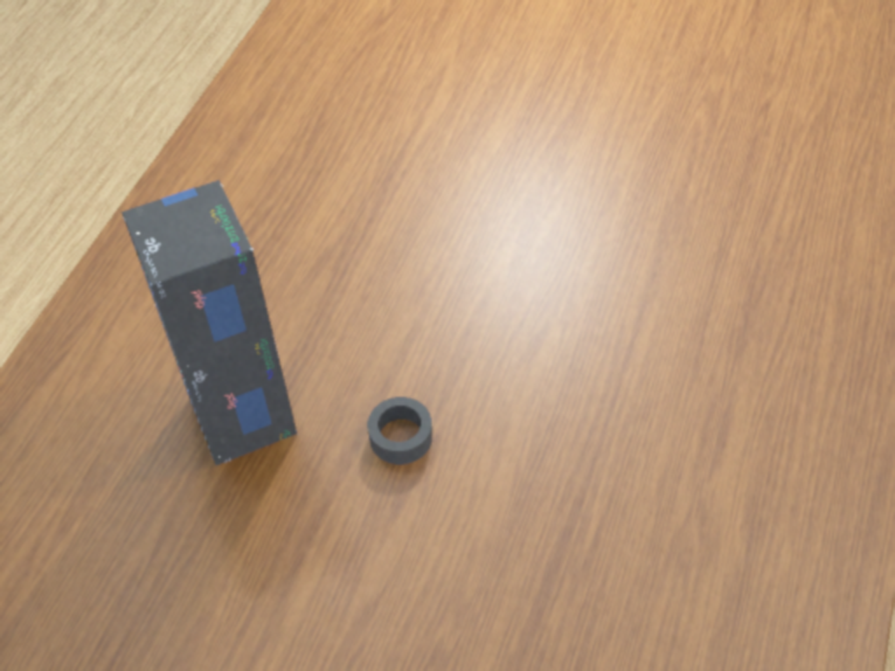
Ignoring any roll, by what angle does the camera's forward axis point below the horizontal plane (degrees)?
About 53°
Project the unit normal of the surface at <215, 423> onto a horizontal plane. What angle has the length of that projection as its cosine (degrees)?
About 0°
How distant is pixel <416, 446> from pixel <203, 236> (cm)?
About 22.7 centimetres
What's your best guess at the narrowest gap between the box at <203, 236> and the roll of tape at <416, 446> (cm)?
About 5.4 centimetres
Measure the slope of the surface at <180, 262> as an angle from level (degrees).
About 1°
